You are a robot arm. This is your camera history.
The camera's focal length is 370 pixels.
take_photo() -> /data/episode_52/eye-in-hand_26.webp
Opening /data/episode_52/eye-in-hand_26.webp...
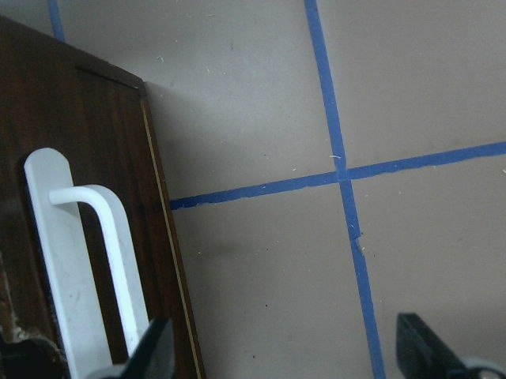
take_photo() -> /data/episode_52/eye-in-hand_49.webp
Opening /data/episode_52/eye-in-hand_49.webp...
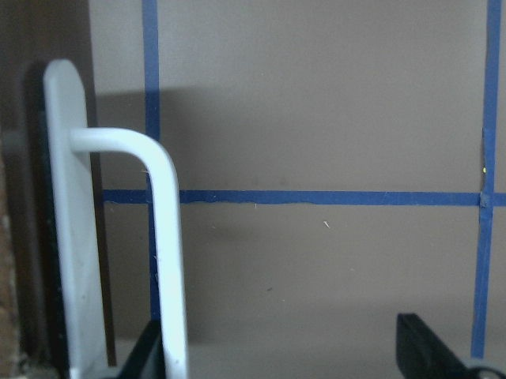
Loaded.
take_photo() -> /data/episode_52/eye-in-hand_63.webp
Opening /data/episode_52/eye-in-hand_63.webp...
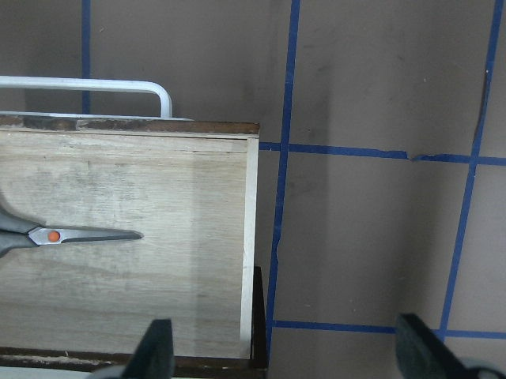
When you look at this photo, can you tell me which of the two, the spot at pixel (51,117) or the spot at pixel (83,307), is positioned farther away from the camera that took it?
spot at pixel (83,307)
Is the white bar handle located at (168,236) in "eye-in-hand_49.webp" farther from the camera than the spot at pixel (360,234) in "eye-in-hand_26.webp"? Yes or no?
no
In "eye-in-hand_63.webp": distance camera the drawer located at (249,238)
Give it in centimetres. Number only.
31
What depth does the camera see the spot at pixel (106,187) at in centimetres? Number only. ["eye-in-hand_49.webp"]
26
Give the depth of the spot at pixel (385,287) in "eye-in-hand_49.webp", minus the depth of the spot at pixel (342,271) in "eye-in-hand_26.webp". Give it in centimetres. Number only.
-5
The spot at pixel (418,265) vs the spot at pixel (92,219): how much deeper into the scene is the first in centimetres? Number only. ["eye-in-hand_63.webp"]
13
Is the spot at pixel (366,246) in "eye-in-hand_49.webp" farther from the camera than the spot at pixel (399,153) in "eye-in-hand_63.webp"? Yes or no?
no
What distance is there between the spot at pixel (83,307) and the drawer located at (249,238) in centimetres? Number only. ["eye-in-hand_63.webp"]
19
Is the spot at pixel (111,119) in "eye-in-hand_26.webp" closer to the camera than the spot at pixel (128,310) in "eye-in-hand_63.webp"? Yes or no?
yes
